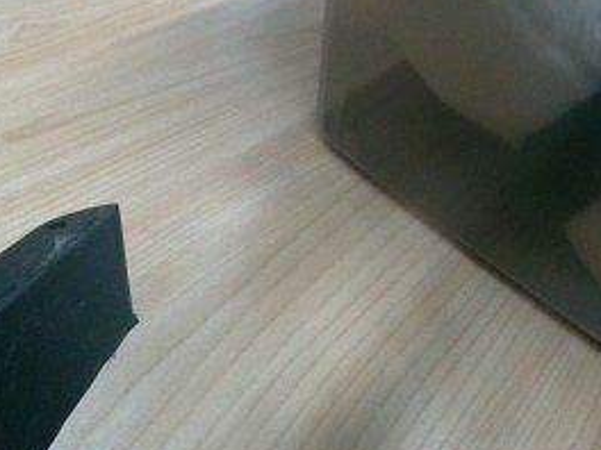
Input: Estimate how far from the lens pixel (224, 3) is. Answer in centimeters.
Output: 26.0 centimeters
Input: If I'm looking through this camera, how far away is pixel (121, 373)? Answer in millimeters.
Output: 140 millimeters
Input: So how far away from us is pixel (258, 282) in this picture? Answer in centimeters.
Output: 16.2 centimeters
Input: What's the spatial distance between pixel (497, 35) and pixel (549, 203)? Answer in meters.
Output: 0.053 meters
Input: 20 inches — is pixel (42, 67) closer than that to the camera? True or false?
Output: True
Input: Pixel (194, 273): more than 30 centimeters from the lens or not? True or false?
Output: False
